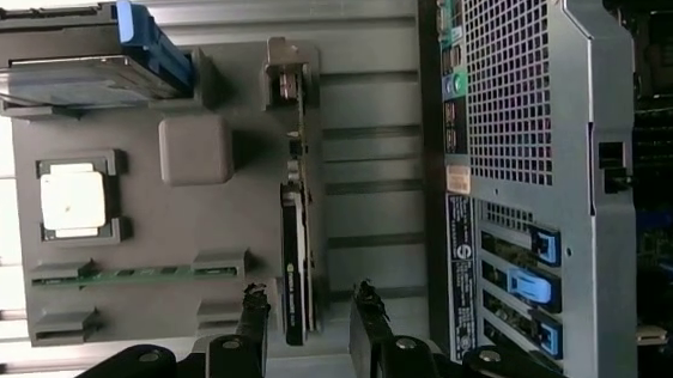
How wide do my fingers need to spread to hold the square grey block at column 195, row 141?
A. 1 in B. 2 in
A

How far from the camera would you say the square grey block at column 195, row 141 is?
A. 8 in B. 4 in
A

